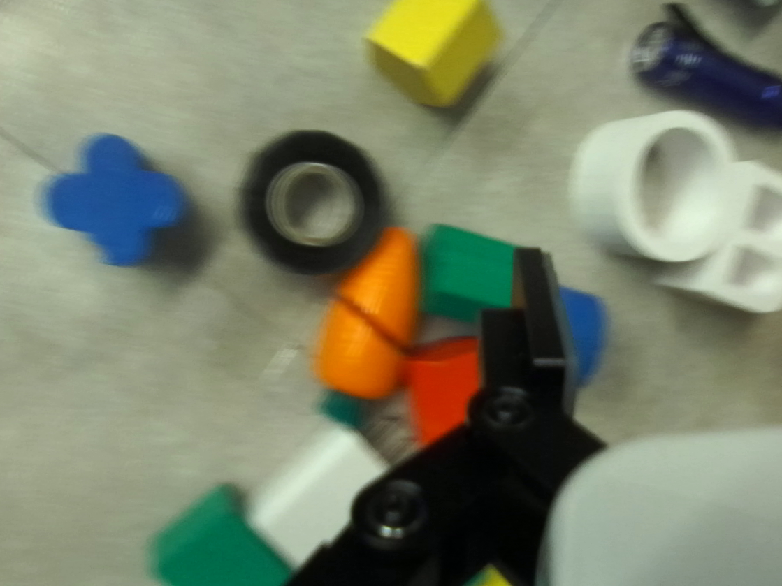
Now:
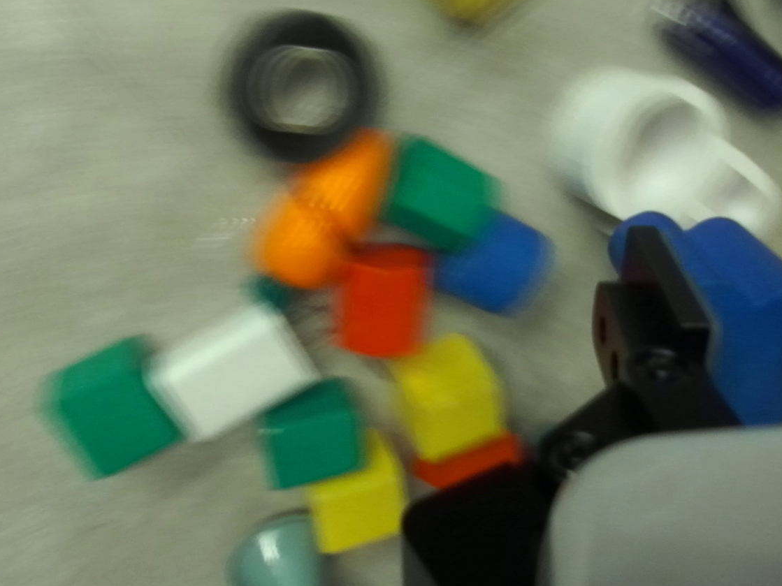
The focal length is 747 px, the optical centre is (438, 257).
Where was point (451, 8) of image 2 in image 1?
[431, 101]
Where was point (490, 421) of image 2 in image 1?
hidden
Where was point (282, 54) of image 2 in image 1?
[285, 176]
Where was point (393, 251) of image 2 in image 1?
[443, 342]
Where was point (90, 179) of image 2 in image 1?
[140, 341]
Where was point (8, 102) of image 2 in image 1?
[53, 285]
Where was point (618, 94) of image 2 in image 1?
[622, 143]
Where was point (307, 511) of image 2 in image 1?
out of view
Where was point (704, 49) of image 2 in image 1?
[688, 77]
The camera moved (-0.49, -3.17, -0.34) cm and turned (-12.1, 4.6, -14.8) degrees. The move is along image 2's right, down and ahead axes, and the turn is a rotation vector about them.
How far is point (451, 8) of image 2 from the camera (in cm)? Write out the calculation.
In image 1: (431, 101)
Lens distortion: small
With the camera's turn undone = (431, 101) rotated by (12.1, -4.6, 14.8) degrees = (433, -77)
Shift in y = -77 - 8 = -85 px
Pixels from centre = -77 - 257 = -334 px
Depth = (focal length * move down - pixels from centre * move ahead) / shift = (747 * (-3.17) - (-334) * (-0.34)) / (-85) = (-2367.99 - 113.56) / (-85) = -2481.55 / (-85) = 29.2 cm
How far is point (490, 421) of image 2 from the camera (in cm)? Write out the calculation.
In image 1: hidden, so can't triangulate
Depth by eye: about 34.9 cm
